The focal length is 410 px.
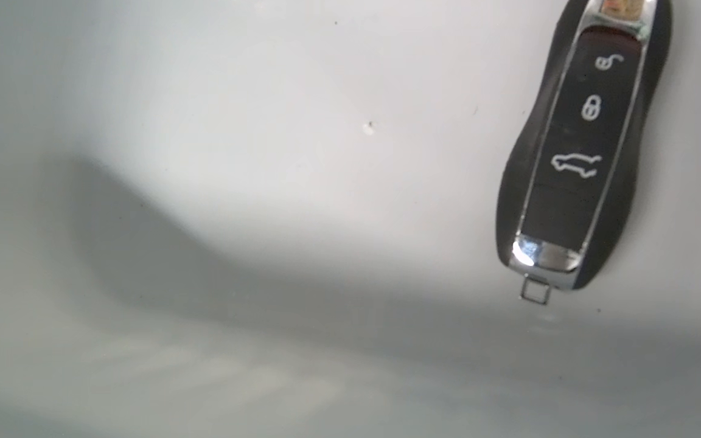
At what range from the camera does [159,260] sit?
0.154m

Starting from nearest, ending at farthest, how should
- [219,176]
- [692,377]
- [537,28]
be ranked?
[692,377] < [537,28] < [219,176]

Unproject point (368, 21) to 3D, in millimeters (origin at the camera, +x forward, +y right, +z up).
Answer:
(138, 7, 58)

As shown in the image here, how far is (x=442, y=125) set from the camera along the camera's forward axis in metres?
0.122

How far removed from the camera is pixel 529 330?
0.343 ft

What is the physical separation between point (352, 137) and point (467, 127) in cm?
3.6

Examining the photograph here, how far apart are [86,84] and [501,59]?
15.1 cm

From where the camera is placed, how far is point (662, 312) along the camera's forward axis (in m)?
0.093

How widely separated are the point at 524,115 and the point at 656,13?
39mm

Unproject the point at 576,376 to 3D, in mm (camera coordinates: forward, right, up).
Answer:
(98, 61, -40)

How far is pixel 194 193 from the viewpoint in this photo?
153 mm

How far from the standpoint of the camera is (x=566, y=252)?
0.089m

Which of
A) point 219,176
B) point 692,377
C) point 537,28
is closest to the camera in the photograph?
point 692,377

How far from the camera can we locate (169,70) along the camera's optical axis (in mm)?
166

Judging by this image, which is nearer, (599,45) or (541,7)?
(599,45)

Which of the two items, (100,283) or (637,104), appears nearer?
(637,104)

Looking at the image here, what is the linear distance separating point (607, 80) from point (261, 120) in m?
0.105

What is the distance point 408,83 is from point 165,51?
0.091 m

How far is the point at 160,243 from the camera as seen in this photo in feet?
0.508

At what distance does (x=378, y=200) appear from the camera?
0.414 ft

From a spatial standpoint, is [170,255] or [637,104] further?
[170,255]

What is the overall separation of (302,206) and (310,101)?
0.032 m

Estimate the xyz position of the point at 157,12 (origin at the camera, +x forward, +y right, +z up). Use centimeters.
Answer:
(17.3, -6.6, 6.8)
